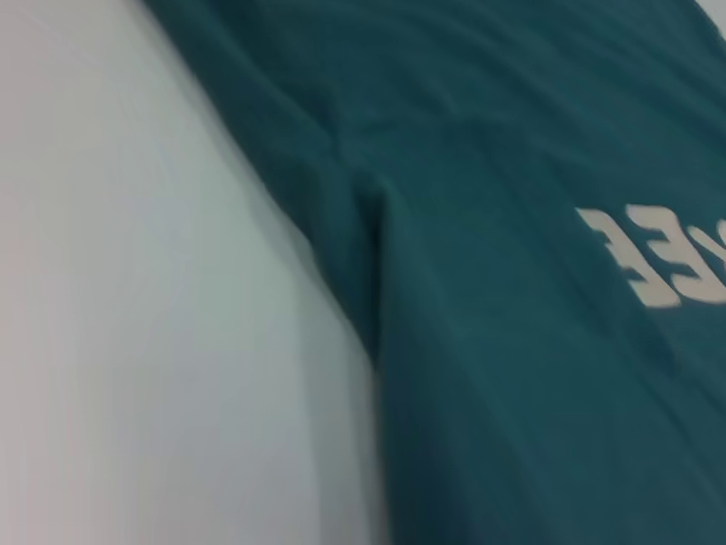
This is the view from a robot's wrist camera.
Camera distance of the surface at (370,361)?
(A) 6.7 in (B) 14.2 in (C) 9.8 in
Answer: C
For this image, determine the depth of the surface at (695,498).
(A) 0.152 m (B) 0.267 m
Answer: B
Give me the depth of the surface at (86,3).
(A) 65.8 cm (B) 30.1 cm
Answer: B
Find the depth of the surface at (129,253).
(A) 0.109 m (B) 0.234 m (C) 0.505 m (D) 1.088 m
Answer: B
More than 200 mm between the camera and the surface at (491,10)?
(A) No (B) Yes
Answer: B
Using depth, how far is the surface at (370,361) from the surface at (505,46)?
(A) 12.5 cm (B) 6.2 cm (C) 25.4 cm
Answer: C
